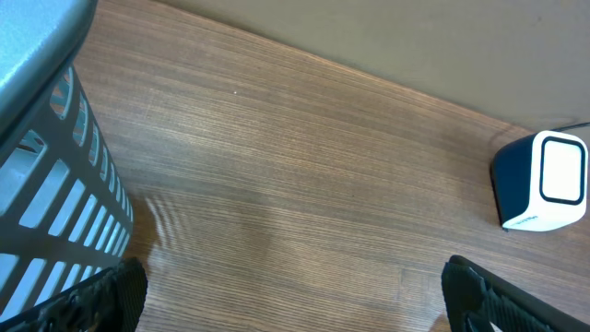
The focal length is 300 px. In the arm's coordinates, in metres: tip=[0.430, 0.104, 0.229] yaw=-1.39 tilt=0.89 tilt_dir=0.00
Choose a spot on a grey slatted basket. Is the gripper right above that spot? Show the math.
Grey slatted basket: pixel (66, 210)
Spot straight below the gripper: (243, 290)
Gap right in the image: about -0.098 m
Gap up in the image: about 0.029 m
Image right, in the arm's axes = (cos(yaw), sin(yaw)) = (cos(-1.39), sin(-1.39)) = (0.180, -0.984)
Image up, in the arm's axes = (-sin(yaw), cos(yaw)) = (0.984, 0.180)
Move = gap right * image right + gap up * image up = -0.098 * (0.180, -0.984) + 0.029 * (0.984, 0.180) = (0.011, 0.102) m
New position = tip + move = (0.430, 0.104) + (0.011, 0.102) = (0.441, 0.206) m
Distance to move = sqrt(0.011^2 + 0.102^2) = 0.103 m
Lined up (within 0.02 m)? 0.103 >= 0.02, so no
